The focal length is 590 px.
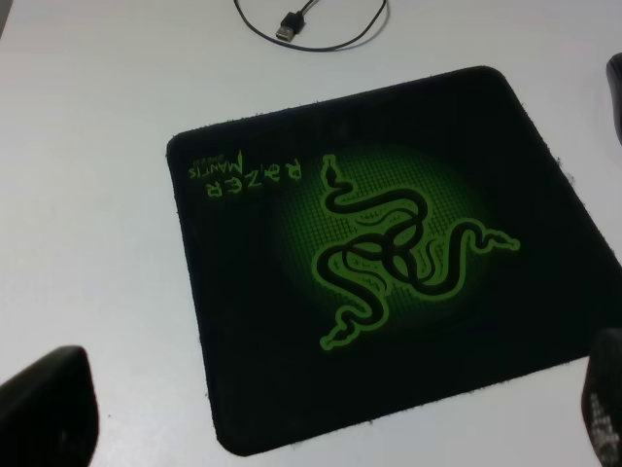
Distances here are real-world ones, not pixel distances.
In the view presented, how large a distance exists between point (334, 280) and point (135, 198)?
16.0 centimetres

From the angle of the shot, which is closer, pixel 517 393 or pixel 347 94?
pixel 517 393

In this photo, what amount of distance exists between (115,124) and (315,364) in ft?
0.835

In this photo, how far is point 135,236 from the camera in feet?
1.365

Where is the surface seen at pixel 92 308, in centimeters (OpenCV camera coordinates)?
(-14.7, 4.7, 38.9)

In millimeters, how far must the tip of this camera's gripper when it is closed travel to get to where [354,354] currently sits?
245

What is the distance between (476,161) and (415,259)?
98 mm

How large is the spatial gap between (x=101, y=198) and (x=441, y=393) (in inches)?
10.76

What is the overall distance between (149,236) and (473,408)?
0.795 ft

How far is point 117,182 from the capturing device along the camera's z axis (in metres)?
0.440

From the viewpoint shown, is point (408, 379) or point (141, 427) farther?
point (408, 379)

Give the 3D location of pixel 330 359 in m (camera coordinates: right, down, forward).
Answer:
(0.009, 0.075, 0.363)

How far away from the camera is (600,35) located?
1.675 ft

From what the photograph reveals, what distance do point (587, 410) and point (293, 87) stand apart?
0.421 metres

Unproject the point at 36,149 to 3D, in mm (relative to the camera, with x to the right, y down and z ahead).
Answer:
(-216, -68, 459)

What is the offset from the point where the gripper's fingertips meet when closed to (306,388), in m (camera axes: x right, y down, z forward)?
(-0.009, 0.061, 0.231)

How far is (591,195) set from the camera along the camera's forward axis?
425mm

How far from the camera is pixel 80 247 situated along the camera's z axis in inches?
16.26

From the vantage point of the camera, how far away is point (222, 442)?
34.2cm

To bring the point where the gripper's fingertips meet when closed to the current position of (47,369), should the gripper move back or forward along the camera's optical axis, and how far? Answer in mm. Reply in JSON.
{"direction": "back", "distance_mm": 28}

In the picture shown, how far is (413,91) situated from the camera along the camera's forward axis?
47.9cm

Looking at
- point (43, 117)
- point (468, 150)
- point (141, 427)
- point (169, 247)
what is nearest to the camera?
point (141, 427)

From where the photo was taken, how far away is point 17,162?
17.82 inches

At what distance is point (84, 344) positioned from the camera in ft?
1.234

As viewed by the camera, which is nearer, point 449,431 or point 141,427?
point 141,427

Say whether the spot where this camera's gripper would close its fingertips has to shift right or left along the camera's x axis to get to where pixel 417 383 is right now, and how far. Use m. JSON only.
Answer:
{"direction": "right", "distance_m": 0.057}

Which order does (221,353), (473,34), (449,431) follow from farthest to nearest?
(473,34) > (221,353) > (449,431)
